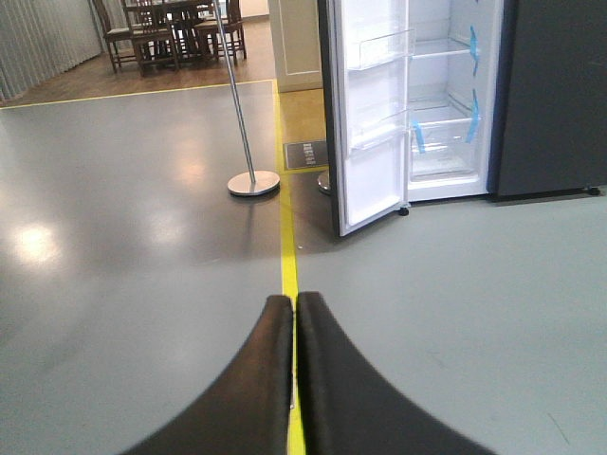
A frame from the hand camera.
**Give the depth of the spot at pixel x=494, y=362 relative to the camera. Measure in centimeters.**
122cm

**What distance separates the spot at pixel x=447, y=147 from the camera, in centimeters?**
195cm

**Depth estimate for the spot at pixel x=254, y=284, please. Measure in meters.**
1.64m

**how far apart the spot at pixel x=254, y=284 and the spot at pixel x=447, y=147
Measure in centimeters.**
98cm

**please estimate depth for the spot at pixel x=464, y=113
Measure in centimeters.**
205cm

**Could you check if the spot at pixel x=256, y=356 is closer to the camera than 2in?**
No

